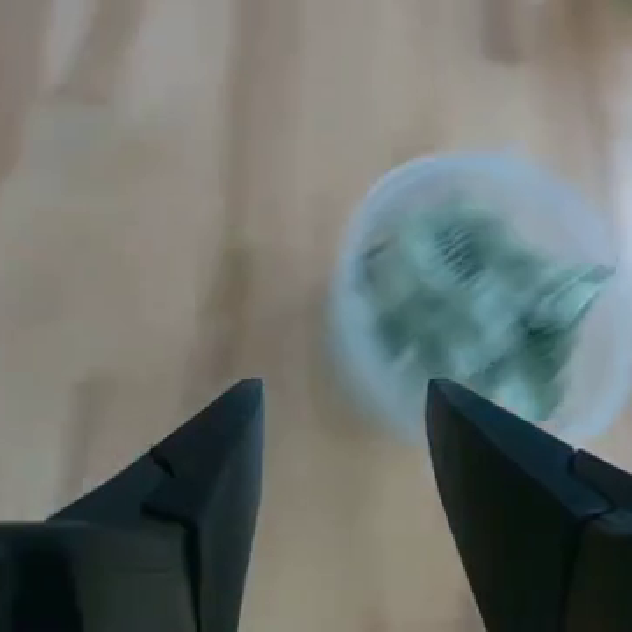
How far away does the pale green packet at x=480, y=306 sit from the point where this was shot?
Options: 9 centimetres | 4 centimetres | 19 centimetres
19 centimetres

Verify: TCP axis passes within 3 centimetres of the pale green packet at x=480, y=306.
Options: Yes | No
No

